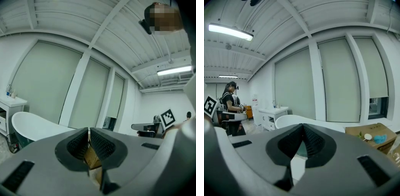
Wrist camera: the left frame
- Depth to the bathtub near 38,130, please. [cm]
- 63.1 centimetres.
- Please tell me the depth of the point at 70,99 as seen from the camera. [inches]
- 46.6 inches.
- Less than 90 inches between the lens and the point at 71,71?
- Yes.
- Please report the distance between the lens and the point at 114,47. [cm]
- 142.7 centimetres.
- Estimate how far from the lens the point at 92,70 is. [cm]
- 164.4 centimetres.
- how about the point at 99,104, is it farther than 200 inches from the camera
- No.
